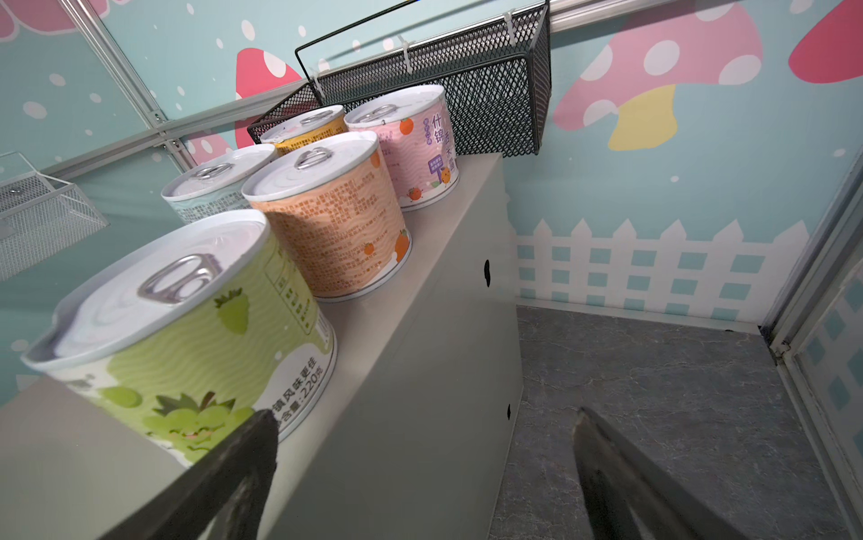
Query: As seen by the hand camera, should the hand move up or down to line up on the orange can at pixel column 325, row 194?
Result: up
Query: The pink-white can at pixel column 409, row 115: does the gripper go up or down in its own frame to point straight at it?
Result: up
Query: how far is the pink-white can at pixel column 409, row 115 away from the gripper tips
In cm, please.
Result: approximately 16.4 centimetres
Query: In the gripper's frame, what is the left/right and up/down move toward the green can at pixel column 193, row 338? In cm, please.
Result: 6.7 centimetres left and 2.8 centimetres up
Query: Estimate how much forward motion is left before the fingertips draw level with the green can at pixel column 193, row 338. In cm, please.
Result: approximately 0.8 centimetres
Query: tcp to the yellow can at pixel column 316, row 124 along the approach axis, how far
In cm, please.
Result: approximately 19.4 centimetres
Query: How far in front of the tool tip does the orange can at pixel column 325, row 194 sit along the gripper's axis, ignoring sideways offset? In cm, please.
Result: approximately 7.2 centimetres
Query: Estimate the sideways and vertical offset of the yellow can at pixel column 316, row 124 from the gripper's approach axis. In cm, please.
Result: 8.2 centimetres left and 6.8 centimetres up
